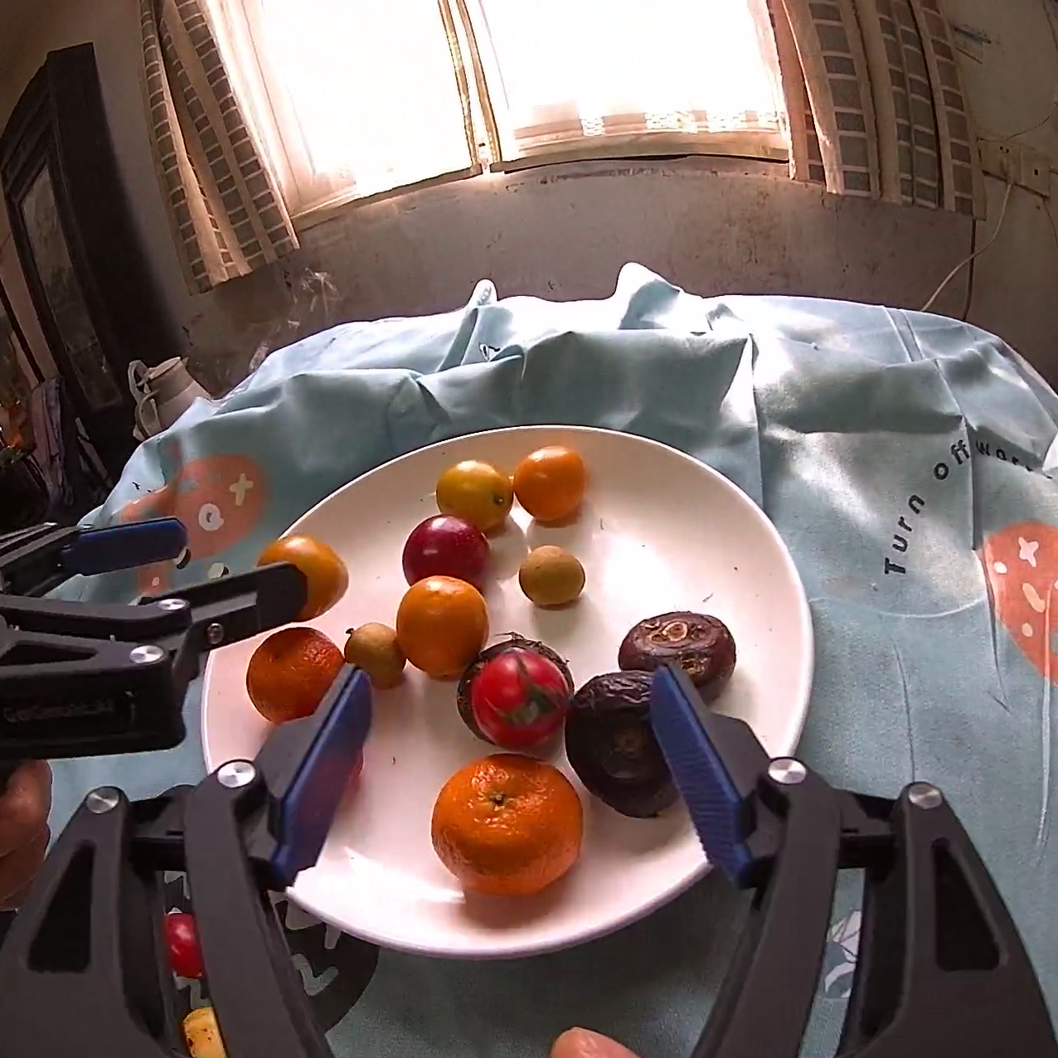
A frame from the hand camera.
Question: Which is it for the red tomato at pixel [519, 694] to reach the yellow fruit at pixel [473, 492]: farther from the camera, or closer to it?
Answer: farther

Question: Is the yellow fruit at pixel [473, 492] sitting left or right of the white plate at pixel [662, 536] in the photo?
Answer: left

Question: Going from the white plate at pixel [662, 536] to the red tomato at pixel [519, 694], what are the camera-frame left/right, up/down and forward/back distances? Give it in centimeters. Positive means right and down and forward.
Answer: (-6.8, 5.4, -6.7)

